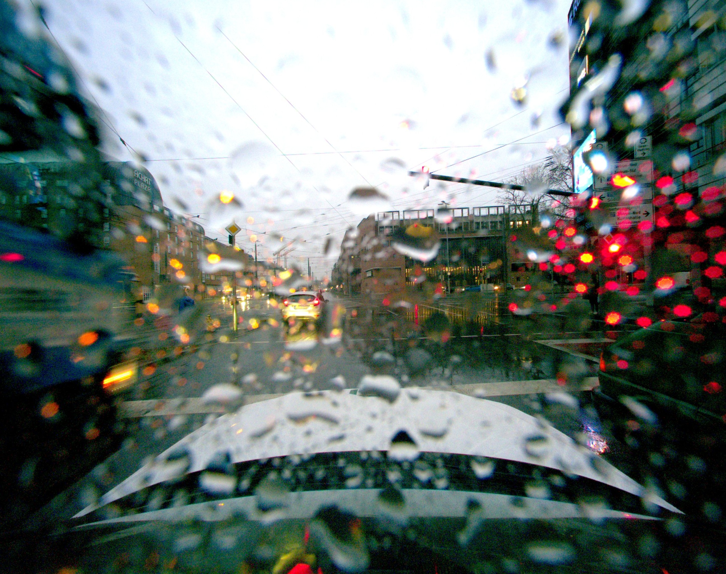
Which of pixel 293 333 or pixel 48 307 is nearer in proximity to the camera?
pixel 48 307

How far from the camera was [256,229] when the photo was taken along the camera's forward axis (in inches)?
429

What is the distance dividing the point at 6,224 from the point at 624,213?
16939 millimetres

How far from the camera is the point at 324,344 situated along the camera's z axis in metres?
10.9

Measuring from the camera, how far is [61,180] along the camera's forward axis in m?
1.55

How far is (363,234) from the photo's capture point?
258 feet

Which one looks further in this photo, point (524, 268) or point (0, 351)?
point (524, 268)

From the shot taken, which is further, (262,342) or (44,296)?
(262,342)

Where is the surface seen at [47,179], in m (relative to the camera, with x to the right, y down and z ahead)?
(-1.87, -0.61, 1.59)

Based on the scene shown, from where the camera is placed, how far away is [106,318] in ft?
5.63

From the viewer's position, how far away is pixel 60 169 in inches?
63.7

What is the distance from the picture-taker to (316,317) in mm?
10997

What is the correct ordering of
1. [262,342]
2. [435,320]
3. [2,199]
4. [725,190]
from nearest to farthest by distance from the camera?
[2,199] → [262,342] → [725,190] → [435,320]

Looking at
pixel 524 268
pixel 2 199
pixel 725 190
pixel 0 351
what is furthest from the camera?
pixel 524 268

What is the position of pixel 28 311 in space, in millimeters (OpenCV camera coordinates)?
(-1773, 136, 1420)

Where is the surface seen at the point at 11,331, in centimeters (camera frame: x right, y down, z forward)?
(-177, 22, 134)

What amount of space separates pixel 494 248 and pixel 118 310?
4944cm

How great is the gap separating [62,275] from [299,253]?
388 inches

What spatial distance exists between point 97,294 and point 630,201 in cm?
1695

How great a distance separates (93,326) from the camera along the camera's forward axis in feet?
5.63

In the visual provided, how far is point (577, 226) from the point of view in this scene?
12.8m

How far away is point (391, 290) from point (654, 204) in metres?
55.5

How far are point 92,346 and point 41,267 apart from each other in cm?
50
